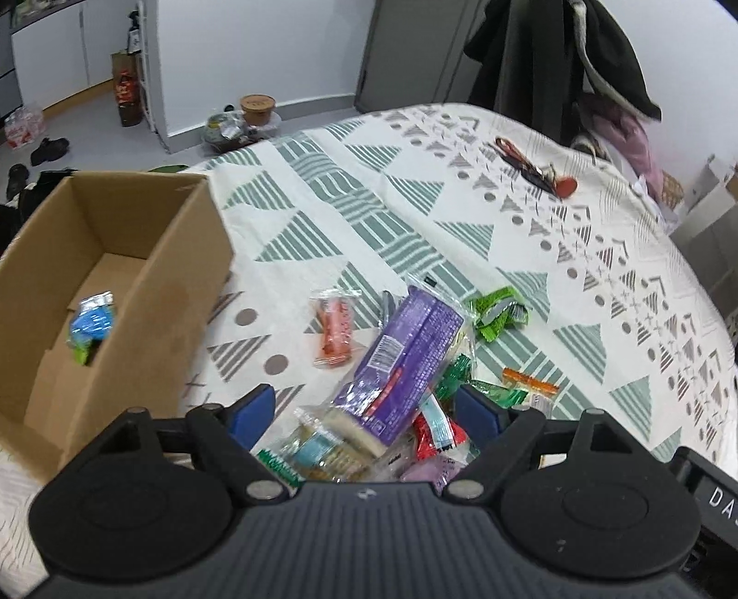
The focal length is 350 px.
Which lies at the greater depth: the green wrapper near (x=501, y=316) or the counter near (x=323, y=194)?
counter
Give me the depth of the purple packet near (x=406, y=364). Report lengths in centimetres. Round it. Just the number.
19
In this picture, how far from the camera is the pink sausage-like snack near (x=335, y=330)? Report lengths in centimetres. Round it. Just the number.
24
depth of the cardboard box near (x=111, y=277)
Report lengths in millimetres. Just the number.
243
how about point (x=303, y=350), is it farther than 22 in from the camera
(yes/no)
No.
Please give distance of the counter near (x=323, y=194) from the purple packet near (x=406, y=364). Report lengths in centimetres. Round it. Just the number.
23
